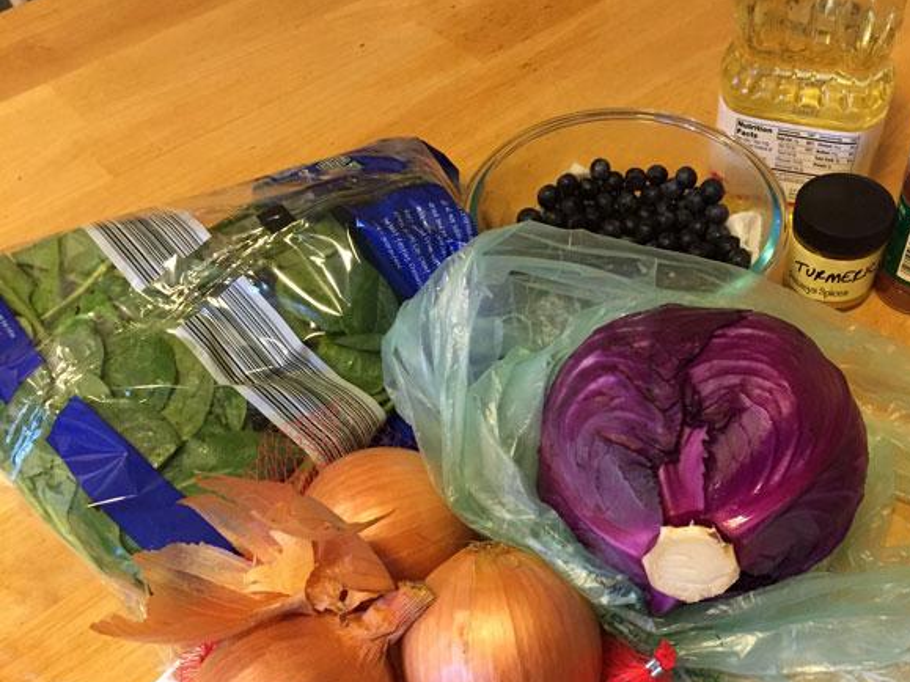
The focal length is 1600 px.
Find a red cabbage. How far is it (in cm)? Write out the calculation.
Pixel: (704, 440)
Endpoints: (544, 418), (865, 462)
Size in pixels = √((865 - 544)² + (462 - 418)²) = 324 px
Actual size ≈ 13.5 cm
Distance from the camera = focal length × actual size / size in pixels = 1600 × 13.5 / 324 = 66.7 cm
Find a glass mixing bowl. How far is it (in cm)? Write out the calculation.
Pixel: (623, 153)
Endpoints: (491, 156), (780, 187)
Size in pixels = √((780 - 491)² + (187 - 156)²) = 291 px
Actual size ≈ 15.6 cm
Distance from the camera = focal length × actual size / size in pixels = 1600 × 15.6 / 291 = 85.8 cm
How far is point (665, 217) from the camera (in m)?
0.794
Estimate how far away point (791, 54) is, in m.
0.850
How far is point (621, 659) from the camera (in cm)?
69.2
